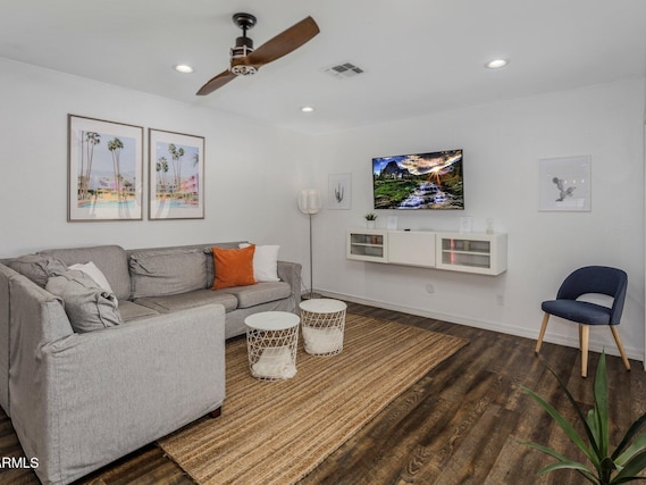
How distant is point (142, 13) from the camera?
2.27 m

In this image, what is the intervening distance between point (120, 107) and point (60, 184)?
2.99ft

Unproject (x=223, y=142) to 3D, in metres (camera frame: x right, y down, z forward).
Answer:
(-1.16, -1.16, 4.43)

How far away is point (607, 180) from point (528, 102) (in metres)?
1.03

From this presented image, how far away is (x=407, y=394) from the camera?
2.64 metres

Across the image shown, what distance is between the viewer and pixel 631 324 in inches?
130

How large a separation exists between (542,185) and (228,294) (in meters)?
3.18

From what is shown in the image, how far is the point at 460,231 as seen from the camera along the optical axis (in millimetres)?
4187

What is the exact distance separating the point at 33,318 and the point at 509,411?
2.71 meters

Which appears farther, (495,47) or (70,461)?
(495,47)

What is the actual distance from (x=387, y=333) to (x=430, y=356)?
664 mm

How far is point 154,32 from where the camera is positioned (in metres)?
2.50

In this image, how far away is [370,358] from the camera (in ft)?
10.6

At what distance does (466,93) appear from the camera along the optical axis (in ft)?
12.2

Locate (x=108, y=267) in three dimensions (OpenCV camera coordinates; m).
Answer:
(-1.86, 0.22, 3.28)

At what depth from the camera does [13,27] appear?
8.06 ft

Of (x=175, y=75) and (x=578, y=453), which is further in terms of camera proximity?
(x=175, y=75)

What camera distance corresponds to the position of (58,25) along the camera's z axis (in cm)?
243

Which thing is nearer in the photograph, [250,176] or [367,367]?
[367,367]

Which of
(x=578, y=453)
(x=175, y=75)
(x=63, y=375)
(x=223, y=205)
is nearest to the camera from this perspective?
(x=63, y=375)

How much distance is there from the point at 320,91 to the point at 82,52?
195 centimetres

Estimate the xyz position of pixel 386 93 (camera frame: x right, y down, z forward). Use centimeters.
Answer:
(62, -145, 371)

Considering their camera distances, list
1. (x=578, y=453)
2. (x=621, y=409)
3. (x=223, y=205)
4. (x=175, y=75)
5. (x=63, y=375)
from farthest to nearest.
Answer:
(x=223, y=205)
(x=175, y=75)
(x=621, y=409)
(x=578, y=453)
(x=63, y=375)
